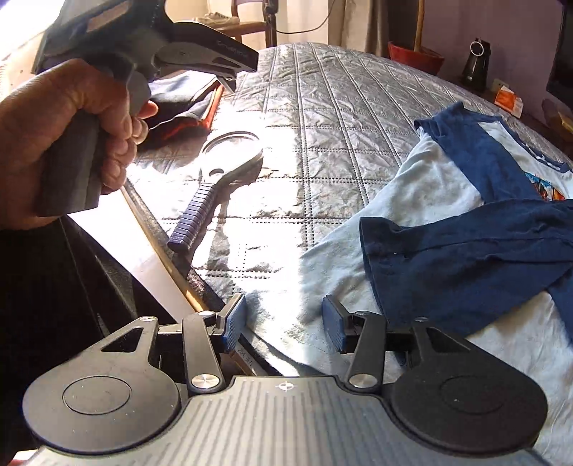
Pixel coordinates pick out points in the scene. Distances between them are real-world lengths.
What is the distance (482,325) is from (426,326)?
117mm

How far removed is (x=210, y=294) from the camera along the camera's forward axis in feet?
0.579

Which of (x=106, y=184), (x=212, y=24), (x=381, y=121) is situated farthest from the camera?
(x=212, y=24)

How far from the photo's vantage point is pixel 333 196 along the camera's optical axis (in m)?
0.228

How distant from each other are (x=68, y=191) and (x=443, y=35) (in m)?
1.571

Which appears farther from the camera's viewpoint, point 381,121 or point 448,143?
point 381,121

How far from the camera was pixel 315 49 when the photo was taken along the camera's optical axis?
1.872 feet

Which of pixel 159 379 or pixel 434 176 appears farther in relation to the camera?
pixel 434 176

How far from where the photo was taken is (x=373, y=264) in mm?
176

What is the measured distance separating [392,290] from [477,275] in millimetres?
75

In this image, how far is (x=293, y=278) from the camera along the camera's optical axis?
0.180 meters

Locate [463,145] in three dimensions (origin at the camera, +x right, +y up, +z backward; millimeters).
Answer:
(225, 120, -270)

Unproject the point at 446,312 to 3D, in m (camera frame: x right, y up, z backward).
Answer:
(0.109, -0.049, -0.152)

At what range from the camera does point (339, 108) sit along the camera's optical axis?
13.35 inches

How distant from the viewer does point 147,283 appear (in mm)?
185

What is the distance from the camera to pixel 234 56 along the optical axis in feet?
0.542

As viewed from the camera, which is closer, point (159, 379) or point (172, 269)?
point (159, 379)

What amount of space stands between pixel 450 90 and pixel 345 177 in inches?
15.74

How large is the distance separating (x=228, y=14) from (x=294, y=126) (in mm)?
1664

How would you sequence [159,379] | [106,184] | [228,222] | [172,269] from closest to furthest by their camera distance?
[159,379] < [106,184] < [172,269] < [228,222]

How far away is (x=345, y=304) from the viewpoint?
0.167 metres

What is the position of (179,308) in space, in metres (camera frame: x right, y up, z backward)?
(-0.075, -0.048, -0.174)

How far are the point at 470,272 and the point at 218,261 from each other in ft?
0.624
